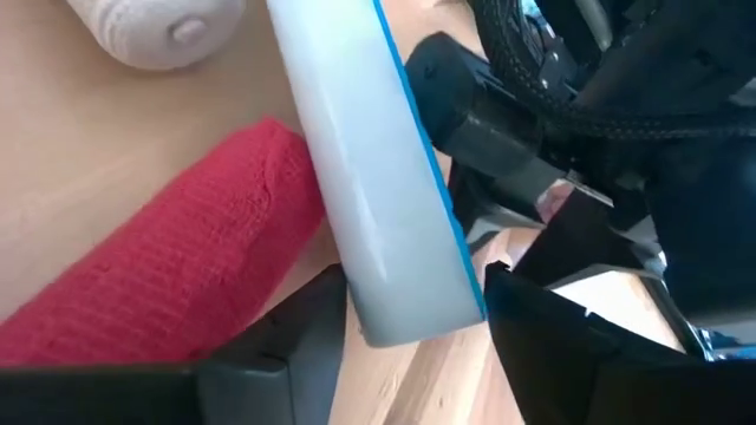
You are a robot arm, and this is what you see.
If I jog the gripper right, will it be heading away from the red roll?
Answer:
Yes
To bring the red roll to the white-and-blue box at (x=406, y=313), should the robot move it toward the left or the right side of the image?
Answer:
Right
